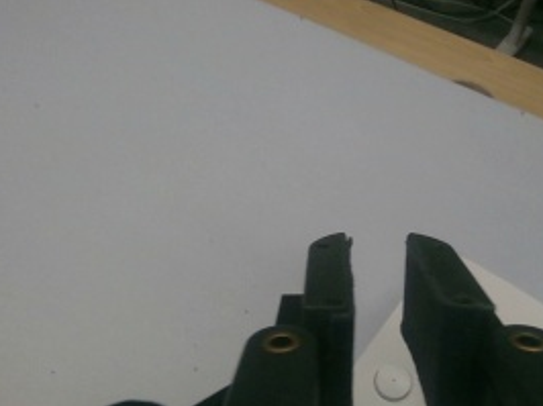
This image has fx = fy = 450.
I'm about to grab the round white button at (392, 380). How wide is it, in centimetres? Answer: 1.4 centimetres
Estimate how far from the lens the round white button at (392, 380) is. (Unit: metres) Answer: Roughly 0.173 metres.
